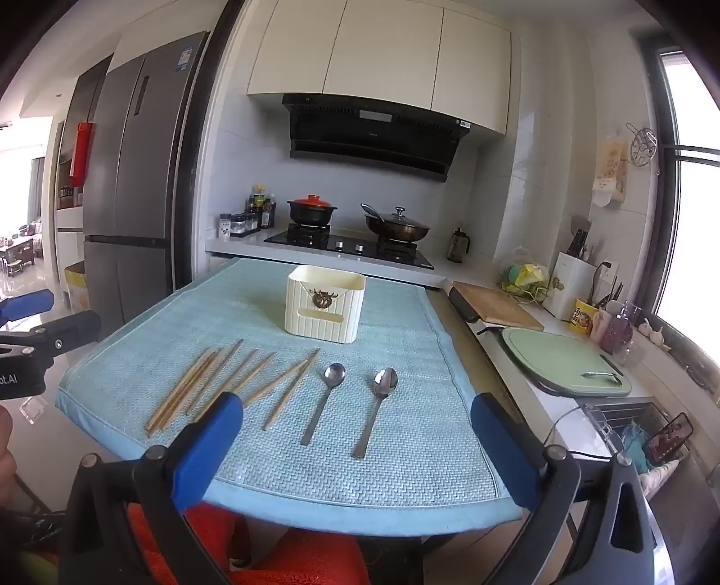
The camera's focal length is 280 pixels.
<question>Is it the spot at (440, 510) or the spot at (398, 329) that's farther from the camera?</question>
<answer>the spot at (398, 329)</answer>
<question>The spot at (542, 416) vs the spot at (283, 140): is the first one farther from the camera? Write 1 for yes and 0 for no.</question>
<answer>0</answer>
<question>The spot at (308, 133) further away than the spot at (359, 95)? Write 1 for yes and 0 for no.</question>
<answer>1</answer>
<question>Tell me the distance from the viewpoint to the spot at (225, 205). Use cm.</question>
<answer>115.9 cm</answer>
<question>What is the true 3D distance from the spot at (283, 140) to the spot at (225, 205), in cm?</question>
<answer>58.9 cm</answer>
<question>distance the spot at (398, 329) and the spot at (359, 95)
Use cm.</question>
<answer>104.6 cm</answer>
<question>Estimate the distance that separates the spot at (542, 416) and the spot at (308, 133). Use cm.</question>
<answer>152.1 cm</answer>
